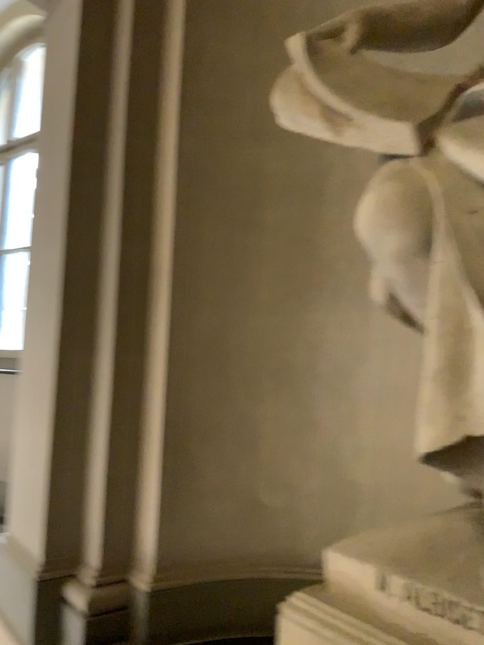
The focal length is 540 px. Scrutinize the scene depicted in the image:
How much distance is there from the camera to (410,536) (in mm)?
1536

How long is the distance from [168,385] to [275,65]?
1.64 m

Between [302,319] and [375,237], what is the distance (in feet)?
4.18

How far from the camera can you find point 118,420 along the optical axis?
2.43 metres

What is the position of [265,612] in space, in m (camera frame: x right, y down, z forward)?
(0.10, 1.30, 2.40)

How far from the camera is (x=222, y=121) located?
2.56m

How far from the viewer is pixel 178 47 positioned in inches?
97.6

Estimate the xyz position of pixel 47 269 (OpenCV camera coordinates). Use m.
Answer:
(-0.90, -0.24, 2.49)

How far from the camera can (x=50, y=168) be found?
8.57 ft

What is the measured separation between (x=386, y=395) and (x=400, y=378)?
0.10 meters

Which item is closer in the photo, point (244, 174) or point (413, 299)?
point (413, 299)

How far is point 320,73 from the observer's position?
1443 millimetres

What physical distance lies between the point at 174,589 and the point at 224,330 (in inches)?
44.9

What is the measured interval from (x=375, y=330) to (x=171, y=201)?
1.09m

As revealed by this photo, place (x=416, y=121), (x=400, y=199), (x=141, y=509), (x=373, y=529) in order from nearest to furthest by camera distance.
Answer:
(x=400, y=199) < (x=416, y=121) < (x=373, y=529) < (x=141, y=509)

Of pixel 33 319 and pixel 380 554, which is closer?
pixel 380 554

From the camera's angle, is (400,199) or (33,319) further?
(33,319)

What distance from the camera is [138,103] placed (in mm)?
2531

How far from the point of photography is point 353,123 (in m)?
1.36

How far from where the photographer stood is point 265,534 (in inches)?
97.0

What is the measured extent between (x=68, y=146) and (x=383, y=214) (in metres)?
1.85

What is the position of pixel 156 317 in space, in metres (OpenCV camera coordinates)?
(-0.39, -0.01, 2.42)

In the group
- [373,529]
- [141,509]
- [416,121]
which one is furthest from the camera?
[141,509]
